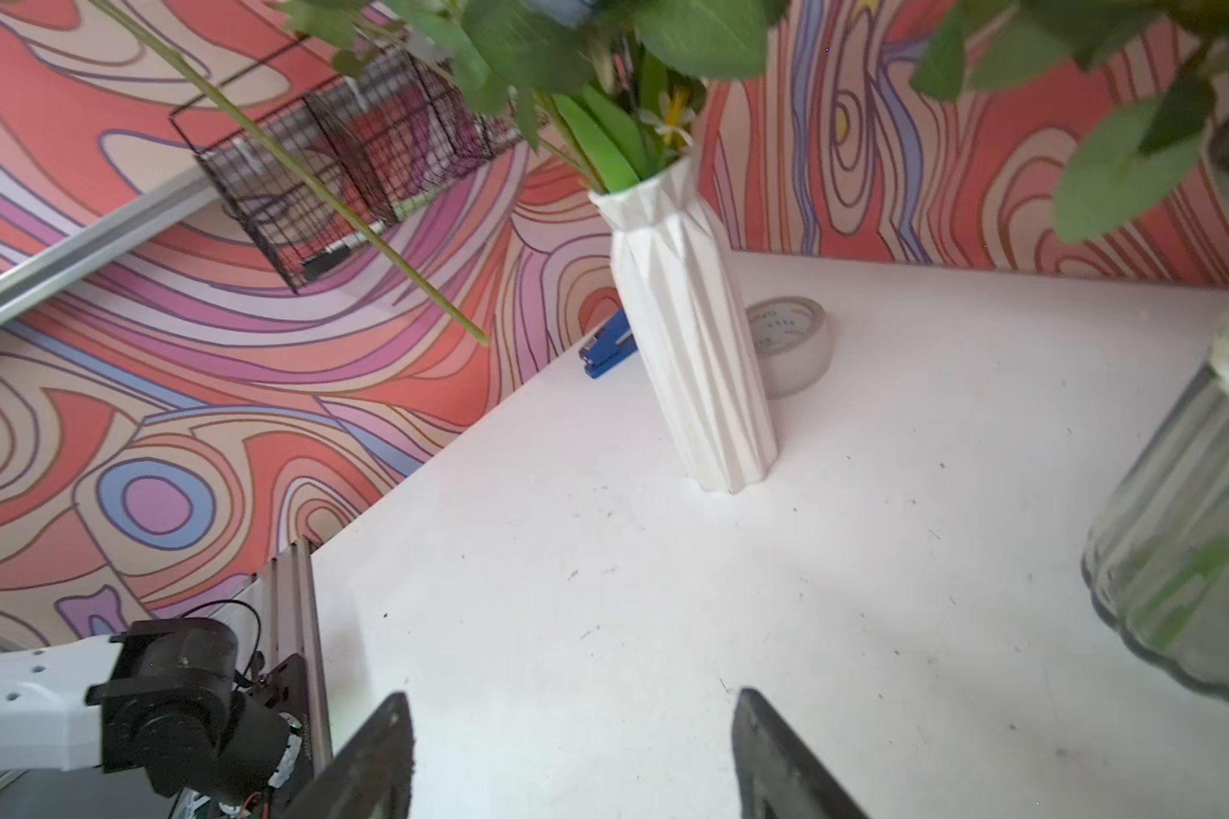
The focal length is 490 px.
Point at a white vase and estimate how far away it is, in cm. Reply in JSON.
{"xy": [670, 250], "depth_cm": 31.0}
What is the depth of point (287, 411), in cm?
61.2
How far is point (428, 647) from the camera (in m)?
0.437
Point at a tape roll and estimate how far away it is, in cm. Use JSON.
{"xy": [787, 320], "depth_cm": 48.5}
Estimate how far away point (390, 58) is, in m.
0.529
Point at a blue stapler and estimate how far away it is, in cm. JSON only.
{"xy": [607, 348], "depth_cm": 63.6}
